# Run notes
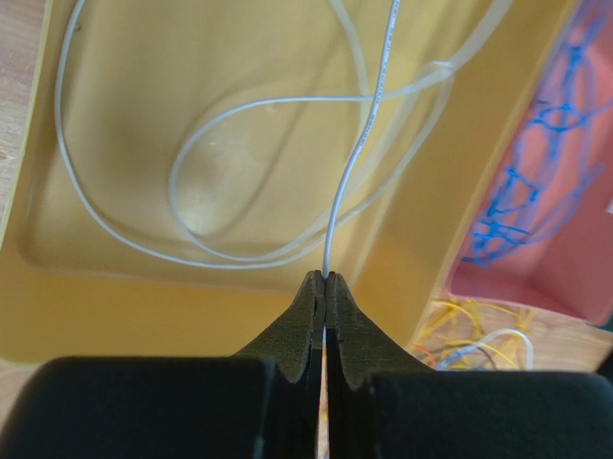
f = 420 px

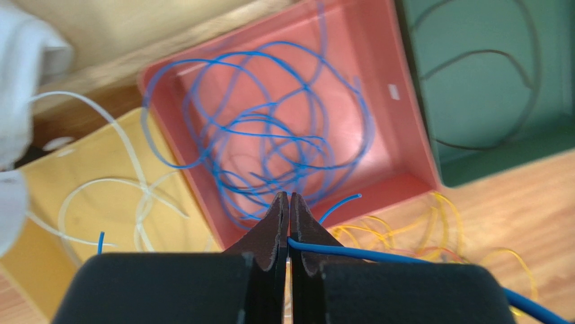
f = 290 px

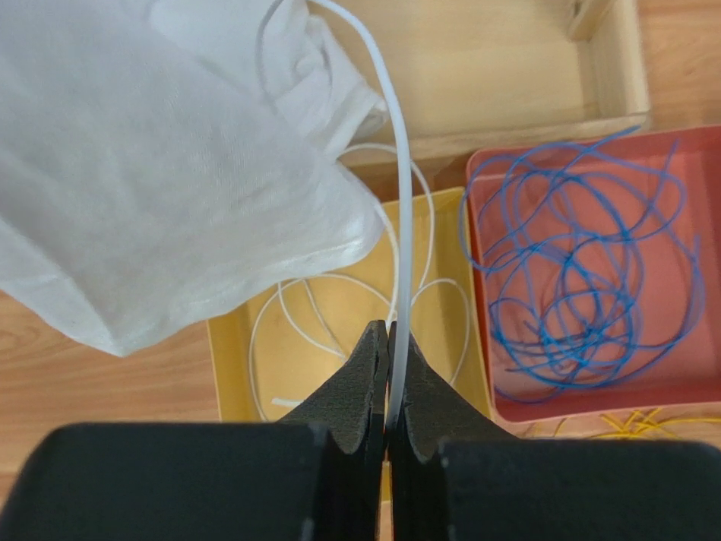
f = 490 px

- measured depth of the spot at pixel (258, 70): 34.3 centimetres
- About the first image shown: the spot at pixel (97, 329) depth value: 15.3 centimetres
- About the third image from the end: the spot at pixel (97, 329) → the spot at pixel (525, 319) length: 37.4 centimetres
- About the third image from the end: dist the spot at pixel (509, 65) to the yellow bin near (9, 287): 22.7 centimetres
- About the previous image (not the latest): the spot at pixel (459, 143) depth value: 30.8 centimetres
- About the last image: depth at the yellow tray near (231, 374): 35.4 centimetres
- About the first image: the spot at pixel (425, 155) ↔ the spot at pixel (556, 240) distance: 19.5 centimetres
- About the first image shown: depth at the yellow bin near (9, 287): 14.9 centimetres
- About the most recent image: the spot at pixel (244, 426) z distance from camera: 3.4 centimetres
